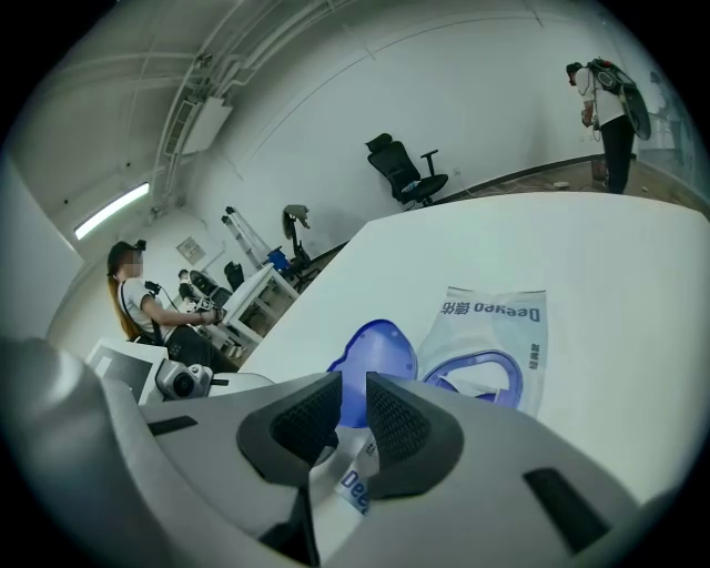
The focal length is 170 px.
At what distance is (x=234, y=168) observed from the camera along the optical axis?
195.1 centimetres

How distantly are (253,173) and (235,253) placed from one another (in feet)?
5.710

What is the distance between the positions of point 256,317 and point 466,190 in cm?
370.5

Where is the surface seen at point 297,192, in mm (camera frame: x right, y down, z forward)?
(-844, -1375, 2162)

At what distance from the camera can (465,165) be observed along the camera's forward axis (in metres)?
1.570

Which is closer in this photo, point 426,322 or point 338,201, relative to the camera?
point 426,322

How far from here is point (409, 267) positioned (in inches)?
10.69

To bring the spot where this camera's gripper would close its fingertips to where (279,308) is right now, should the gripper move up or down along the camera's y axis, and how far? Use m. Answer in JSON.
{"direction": "down", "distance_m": 0.269}

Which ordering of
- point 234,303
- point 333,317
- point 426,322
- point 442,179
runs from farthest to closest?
point 442,179 > point 234,303 > point 333,317 > point 426,322

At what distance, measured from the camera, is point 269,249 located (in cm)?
290.0

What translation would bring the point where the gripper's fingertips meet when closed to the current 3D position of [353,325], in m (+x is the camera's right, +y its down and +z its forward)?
(0.003, 0.005, 0.139)

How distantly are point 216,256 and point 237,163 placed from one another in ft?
5.814

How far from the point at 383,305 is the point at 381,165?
6.405 feet

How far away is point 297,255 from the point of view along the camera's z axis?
2.038 meters

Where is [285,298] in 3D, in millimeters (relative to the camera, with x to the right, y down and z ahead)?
(-1079, 182, 2443)

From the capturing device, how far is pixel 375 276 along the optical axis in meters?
0.304

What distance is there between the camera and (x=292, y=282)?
2.333m

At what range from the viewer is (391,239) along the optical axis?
381 millimetres

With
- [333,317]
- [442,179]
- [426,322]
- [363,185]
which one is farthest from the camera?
[363,185]

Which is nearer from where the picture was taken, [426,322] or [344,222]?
[426,322]

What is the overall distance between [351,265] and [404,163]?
6.348 ft

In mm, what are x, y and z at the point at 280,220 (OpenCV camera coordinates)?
(-1248, -1102, 2500)

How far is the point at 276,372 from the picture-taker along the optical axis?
0.850 feet

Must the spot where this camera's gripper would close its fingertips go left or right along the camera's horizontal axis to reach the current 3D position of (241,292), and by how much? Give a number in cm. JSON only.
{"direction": "left", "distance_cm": 88.2}

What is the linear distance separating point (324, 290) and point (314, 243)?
253.8 centimetres

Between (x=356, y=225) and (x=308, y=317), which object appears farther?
(x=356, y=225)

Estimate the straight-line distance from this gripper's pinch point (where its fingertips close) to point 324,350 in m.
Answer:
0.147
